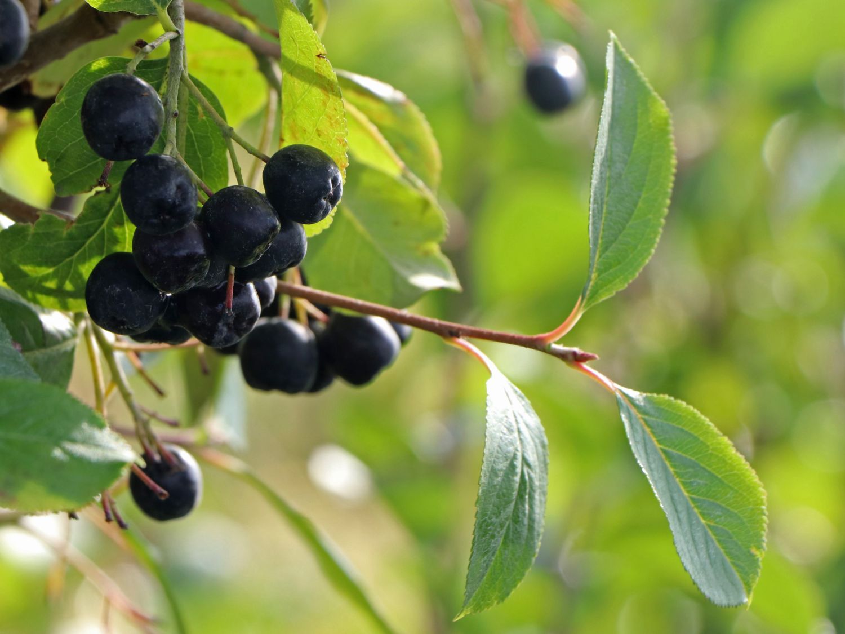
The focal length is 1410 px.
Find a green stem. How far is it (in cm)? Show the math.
Position in the image: (221, 121)
Edge pixels: (182, 74), (265, 162)
Size in pixels = sqrt((265 - 182)^2 + (162 - 74)^2) = 121 px
Real size ≈ 1.5 cm
Depth = focal length * real size / size in pixels = 1410 * 1.5 / 121 = 17.5 cm
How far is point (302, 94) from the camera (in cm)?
17.7
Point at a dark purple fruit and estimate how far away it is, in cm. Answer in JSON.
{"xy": [121, 116], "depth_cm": 16.0}
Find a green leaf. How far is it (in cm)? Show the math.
Position in the image: (627, 178)
Edge pixels: (614, 36), (614, 292)
Size in pixels = 292 - 36 = 256 px
Real size ≈ 3.7 cm
Depth = focal length * real size / size in pixels = 1410 * 3.7 / 256 = 20.4 cm
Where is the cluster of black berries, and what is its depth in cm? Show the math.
Position in the image: (190, 233)
Edge pixels: (89, 89), (258, 314)
Size in pixels = sqrt((258 - 89)^2 + (314 - 89)^2) = 281 px
Real size ≈ 3.4 cm
Depth = focal length * real size / size in pixels = 1410 * 3.4 / 281 = 17.1 cm
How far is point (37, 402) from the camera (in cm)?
15.1
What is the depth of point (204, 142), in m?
0.18
